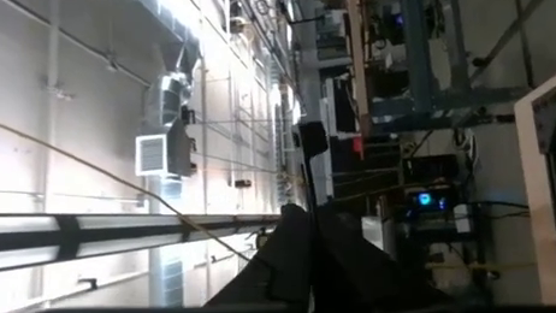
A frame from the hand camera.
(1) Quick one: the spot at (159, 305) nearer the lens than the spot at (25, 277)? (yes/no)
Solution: No
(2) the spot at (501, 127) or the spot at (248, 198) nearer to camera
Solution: I'd say the spot at (501, 127).
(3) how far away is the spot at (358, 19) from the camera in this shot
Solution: 2.10 m from the camera.
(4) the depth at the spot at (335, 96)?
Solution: The spot at (335, 96) sits about 2.39 m away.
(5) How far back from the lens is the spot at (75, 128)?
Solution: Estimated at 2.95 m.
